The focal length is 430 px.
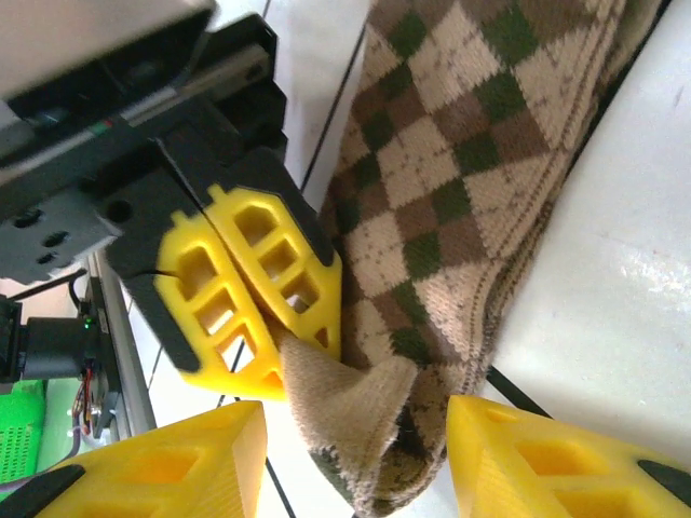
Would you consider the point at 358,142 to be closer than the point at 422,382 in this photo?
No

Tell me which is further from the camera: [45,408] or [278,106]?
[45,408]

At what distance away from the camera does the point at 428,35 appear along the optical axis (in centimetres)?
12.4

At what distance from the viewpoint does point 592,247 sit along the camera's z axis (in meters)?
0.091

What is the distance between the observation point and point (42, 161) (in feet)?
0.323

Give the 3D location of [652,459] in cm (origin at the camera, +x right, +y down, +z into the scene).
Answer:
(4.6, 2.9, 6.3)

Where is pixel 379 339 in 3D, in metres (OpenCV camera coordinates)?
(0.010, 0.022, 0.124)

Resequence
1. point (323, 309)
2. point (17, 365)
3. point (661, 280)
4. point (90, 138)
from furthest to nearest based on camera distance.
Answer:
point (17, 365), point (323, 309), point (90, 138), point (661, 280)

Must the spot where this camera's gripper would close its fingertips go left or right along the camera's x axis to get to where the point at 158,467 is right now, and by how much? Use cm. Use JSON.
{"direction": "left", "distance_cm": 3.4}

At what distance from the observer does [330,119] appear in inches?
6.76

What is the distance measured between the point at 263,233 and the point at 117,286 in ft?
1.281

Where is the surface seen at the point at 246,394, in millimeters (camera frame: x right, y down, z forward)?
(-27, 37, 119)

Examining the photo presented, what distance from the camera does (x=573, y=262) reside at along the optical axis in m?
0.093

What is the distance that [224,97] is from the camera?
0.427 ft

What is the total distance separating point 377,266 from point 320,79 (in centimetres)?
9.8

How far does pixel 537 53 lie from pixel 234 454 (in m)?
0.106

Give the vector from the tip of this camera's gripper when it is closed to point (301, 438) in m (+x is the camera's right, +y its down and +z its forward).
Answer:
(-0.013, 0.008, 0.011)

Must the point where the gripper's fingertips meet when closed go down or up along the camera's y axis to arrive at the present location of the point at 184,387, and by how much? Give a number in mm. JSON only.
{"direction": "down", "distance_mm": 43}

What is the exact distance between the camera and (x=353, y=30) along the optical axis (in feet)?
0.546

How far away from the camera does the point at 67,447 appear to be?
0.564 meters

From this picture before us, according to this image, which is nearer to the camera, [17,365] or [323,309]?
[323,309]

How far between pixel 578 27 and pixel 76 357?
483mm

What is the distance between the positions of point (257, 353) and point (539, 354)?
0.236ft

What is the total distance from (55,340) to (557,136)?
1.544ft

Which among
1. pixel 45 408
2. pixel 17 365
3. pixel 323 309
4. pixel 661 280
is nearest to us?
pixel 661 280

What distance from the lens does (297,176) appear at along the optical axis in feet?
0.613

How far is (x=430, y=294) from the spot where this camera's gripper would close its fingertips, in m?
0.037
